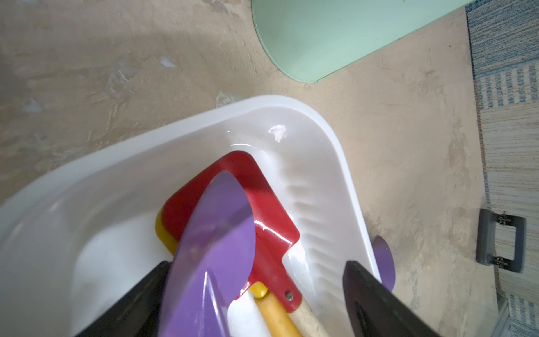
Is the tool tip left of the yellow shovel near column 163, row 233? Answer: no
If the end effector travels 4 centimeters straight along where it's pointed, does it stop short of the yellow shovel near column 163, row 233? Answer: no
